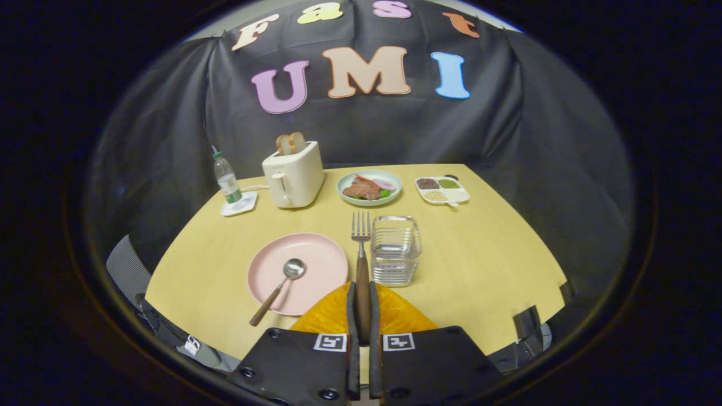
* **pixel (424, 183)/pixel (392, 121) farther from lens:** pixel (392, 121)
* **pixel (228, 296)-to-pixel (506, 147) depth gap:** 399 mm
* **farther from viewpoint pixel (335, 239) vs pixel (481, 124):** pixel (481, 124)
